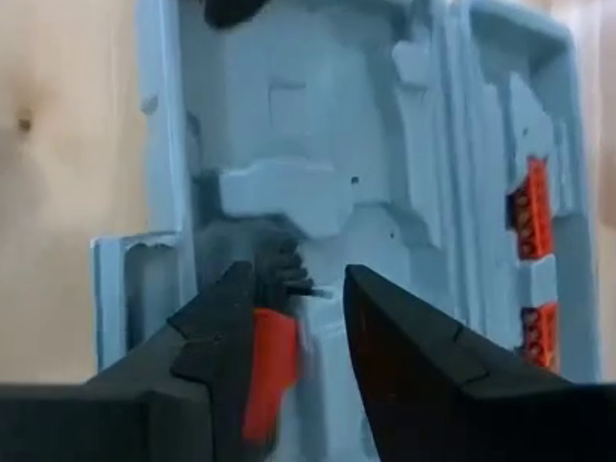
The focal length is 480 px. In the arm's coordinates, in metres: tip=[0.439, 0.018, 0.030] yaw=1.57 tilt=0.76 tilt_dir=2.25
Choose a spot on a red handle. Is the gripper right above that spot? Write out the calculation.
Red handle: at (272, 370)
Going straight down, the gripper lands at: (211, 275)
Gap right in the image ≈ 0.004 m
Gap up in the image ≈ -0.023 m
Image right, in the arm's axes = (cos(yaw), sin(yaw)) = (cos(1.57), sin(1.57)) = (0.001, 1.000)
Image up, in the arm's axes = (-sin(yaw), cos(yaw)) = (-1.000, 0.001)
Move = gap right × image right + gap up × image up = 0.004 × (0.001, 1.000) + (-0.023) × (-1.000, 0.001) = (0.023, 0.004) m
Goal = tip + move = (0.439, 0.018) + (0.023, 0.004) = (0.462, 0.022) m
Distance to move = √(0.023² + 0.004²) = 0.023 m
Lined up (within 0.02 m)? 0.023 ≥ 0.02, so no
